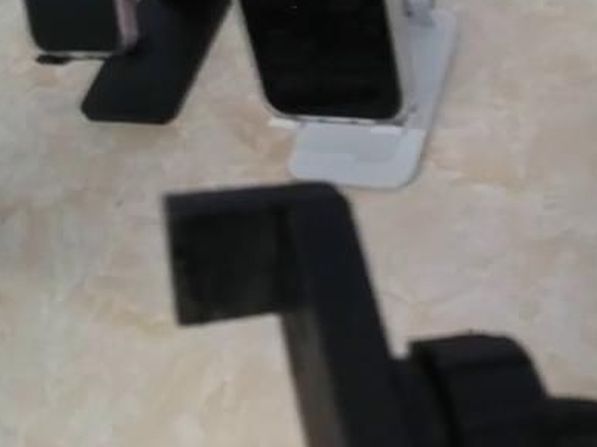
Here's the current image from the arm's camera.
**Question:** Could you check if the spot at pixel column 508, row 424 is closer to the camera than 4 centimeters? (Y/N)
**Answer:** N.

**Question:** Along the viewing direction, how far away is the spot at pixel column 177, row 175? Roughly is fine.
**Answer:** Approx. 42 centimeters.

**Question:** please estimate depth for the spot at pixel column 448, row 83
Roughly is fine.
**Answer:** Approx. 38 centimeters.

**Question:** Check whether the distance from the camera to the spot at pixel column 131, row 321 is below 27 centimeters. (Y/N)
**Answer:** N.

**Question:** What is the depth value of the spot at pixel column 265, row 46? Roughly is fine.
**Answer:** Approx. 35 centimeters.

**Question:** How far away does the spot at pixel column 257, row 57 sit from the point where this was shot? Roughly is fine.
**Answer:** Approx. 35 centimeters.

